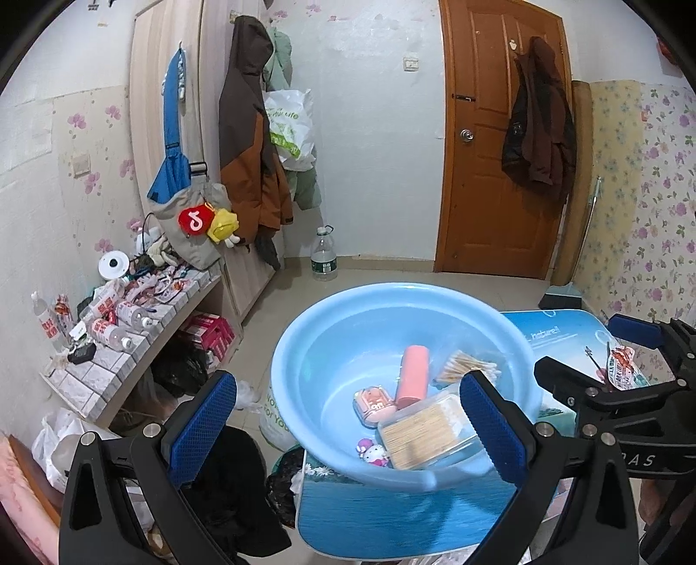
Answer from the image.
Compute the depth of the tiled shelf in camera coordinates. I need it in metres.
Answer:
approx. 0.54 metres
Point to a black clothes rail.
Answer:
The camera can't see the black clothes rail from here.
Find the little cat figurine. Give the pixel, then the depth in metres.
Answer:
(373, 452), 0.22 metres
